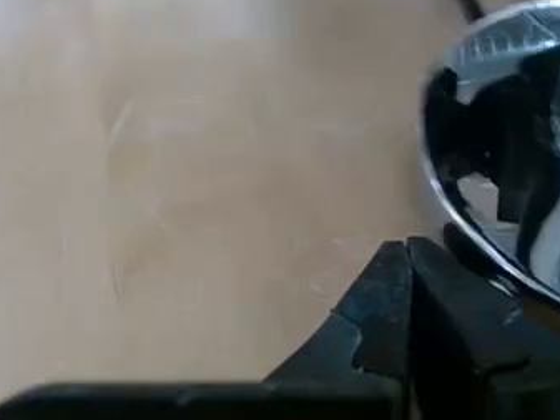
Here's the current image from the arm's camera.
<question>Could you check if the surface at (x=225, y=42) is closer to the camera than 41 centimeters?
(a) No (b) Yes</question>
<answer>b</answer>
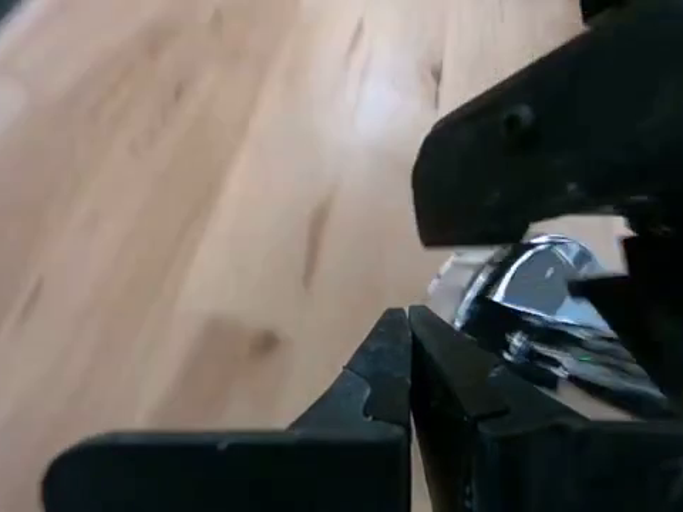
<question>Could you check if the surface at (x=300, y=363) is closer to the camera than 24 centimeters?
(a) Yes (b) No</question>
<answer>a</answer>
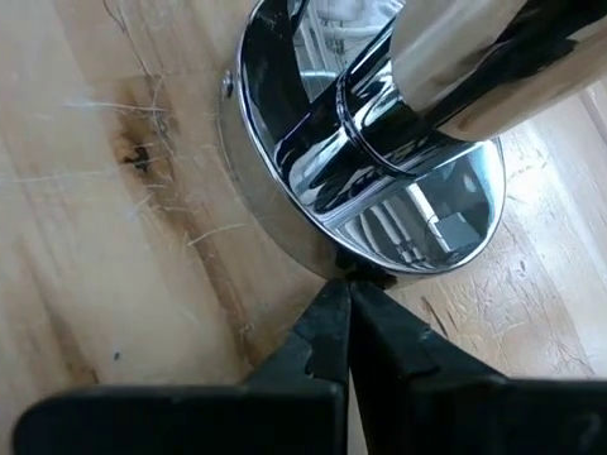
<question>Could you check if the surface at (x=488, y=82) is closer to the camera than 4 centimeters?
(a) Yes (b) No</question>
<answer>b</answer>
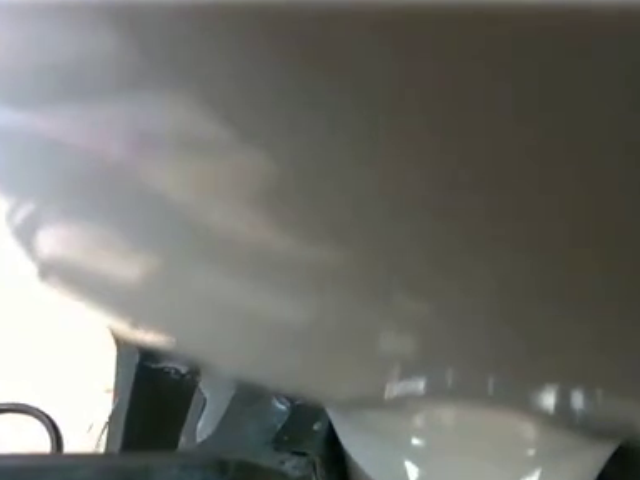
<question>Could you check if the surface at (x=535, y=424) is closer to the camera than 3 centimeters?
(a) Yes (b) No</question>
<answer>b</answer>
